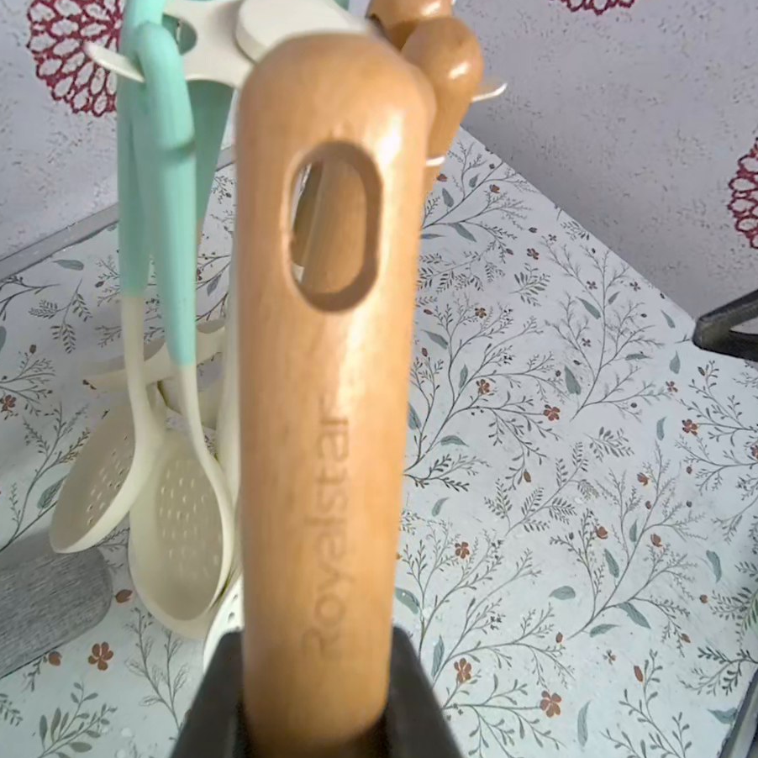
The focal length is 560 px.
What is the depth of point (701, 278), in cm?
73.9
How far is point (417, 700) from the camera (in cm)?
7.4
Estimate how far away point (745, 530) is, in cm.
55.4
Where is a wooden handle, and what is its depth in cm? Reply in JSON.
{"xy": [334, 91], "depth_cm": 5.3}
